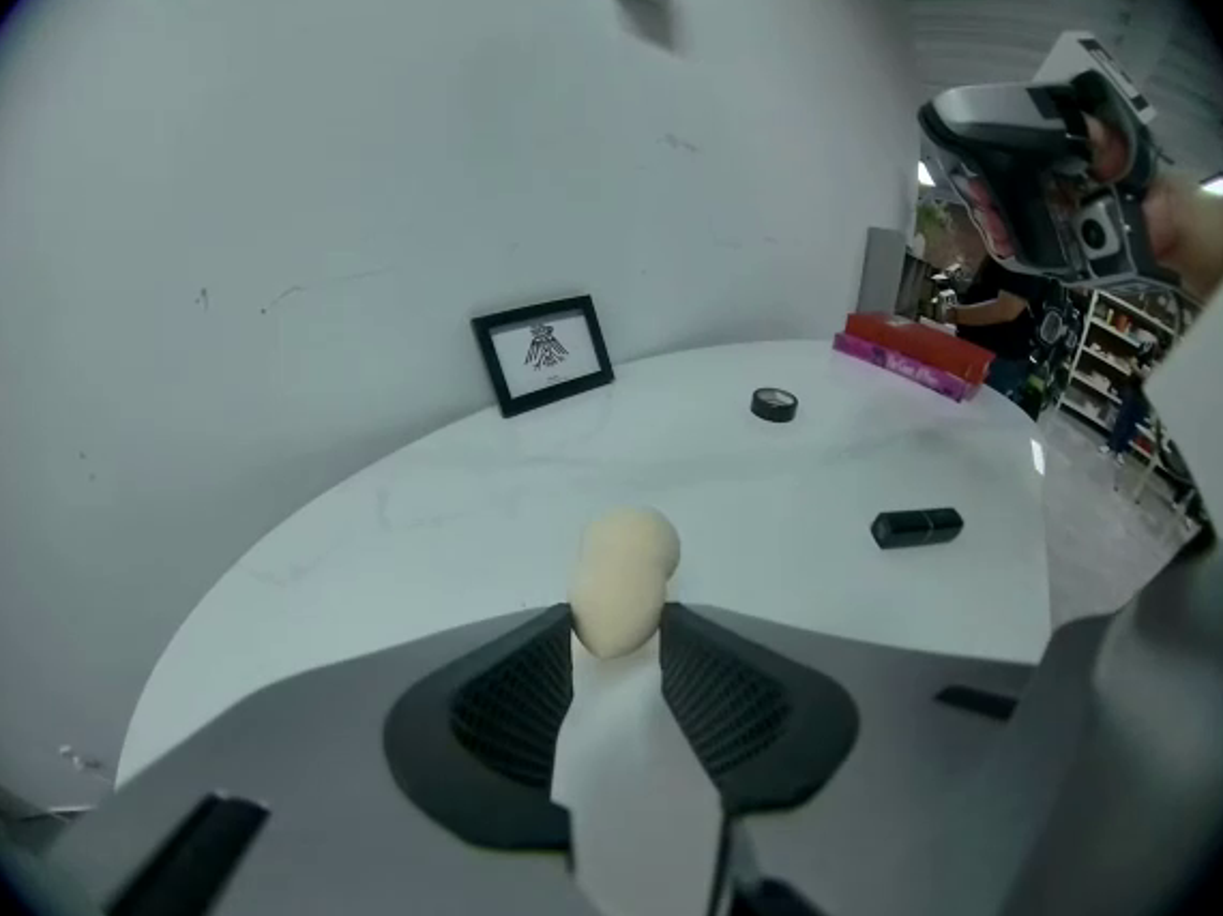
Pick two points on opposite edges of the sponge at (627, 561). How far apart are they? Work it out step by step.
True span ≈ 5.8 cm
Edge pixels: (604, 656), (641, 508)
Span in pixels = √((641 - 604)² + (656 - 508)²) = 153 px
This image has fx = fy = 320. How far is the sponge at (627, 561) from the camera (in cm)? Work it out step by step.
Distance = focal length · true span / span in pixels = 320 · 5.8 / 153 = 12.1 cm
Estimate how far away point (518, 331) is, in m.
0.351
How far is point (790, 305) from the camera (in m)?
0.676
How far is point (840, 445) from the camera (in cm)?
28.0
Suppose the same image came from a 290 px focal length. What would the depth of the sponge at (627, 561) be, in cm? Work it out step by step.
Distance = focal length · true span / span in pixels = 290 · 5.8 / 153 = 11.0 cm
